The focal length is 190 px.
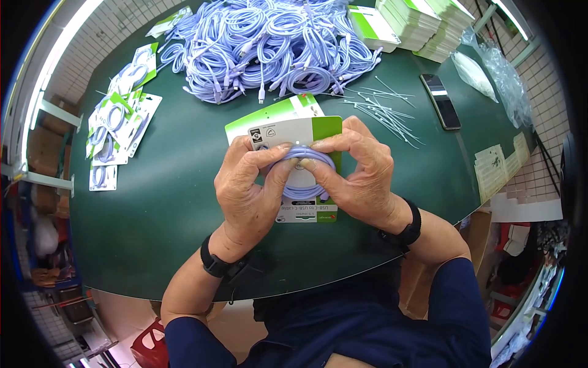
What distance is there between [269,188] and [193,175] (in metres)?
0.22

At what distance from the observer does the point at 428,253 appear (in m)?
0.23

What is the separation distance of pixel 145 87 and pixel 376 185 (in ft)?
2.10

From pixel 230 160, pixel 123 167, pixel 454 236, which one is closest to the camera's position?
pixel 230 160

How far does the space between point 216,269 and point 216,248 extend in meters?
0.03

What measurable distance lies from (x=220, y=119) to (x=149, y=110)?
236mm

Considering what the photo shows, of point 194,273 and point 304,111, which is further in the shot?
point 304,111

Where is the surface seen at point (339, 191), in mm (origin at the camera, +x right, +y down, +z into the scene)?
(56, 11, 199)

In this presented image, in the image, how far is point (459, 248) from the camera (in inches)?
8.39

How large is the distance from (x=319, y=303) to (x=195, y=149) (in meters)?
0.41

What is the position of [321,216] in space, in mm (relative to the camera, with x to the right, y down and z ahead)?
(52, 55, 290)

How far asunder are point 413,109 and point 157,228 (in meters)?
0.63

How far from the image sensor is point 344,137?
174mm

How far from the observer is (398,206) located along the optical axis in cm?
21.9

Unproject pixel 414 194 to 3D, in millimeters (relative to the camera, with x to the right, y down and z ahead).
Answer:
(246, 26, 307)

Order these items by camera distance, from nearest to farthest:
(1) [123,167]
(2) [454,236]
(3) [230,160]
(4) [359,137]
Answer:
(4) [359,137] < (3) [230,160] < (2) [454,236] < (1) [123,167]

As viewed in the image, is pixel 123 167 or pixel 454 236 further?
pixel 123 167

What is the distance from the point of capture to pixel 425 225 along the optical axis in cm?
22.8

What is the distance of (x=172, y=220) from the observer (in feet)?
1.09

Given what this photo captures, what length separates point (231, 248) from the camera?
225mm

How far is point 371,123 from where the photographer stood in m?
0.34

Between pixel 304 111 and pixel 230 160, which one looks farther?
pixel 304 111

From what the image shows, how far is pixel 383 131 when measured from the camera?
1.094ft
